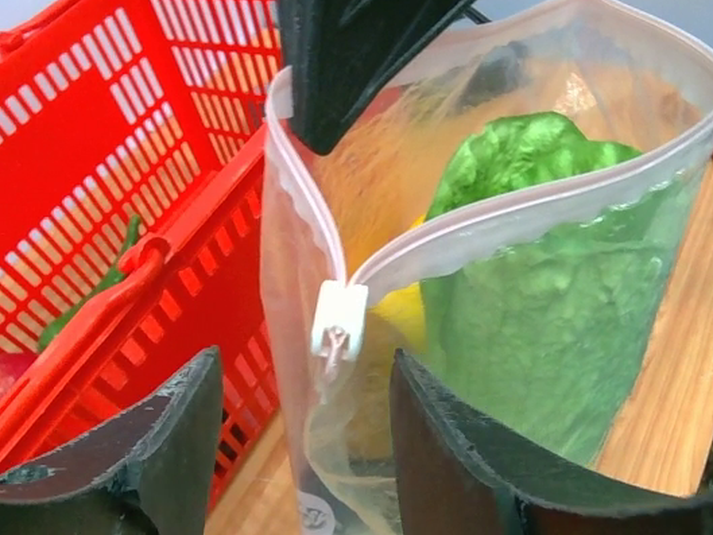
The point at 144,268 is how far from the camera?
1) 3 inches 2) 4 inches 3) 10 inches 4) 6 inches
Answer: 3
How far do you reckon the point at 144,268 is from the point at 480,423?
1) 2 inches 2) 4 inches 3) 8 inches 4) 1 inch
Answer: 3
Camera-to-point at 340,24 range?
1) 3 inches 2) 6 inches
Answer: 2
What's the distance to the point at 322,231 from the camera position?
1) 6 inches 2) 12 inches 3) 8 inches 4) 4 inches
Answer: 1
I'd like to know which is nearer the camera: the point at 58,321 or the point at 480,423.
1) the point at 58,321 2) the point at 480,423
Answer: 2
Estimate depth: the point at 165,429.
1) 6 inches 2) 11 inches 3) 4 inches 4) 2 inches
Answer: 3
